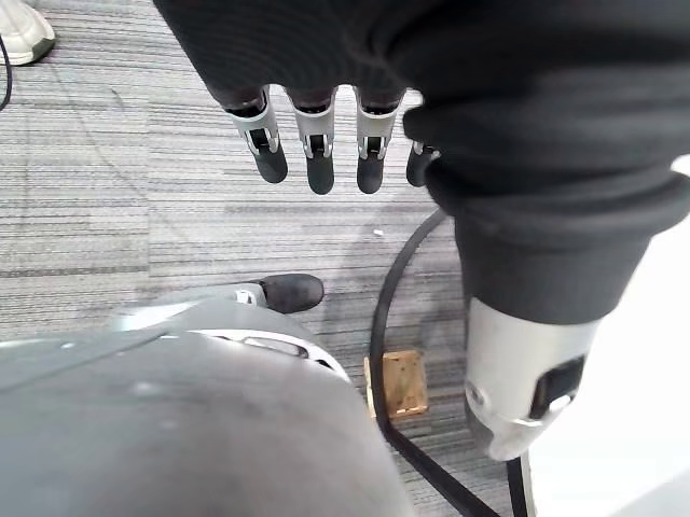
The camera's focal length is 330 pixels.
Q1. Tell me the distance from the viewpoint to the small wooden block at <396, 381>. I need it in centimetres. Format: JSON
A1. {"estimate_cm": 57.4}

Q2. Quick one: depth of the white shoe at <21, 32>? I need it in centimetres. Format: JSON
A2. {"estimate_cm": 52.8}

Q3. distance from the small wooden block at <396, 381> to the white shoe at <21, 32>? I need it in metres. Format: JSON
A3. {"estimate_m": 0.866}

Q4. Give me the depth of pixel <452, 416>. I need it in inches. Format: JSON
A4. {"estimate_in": 23.3}

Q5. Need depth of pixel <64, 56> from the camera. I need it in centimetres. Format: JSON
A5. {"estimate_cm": 54.6}

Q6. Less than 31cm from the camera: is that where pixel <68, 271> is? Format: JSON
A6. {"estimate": false}

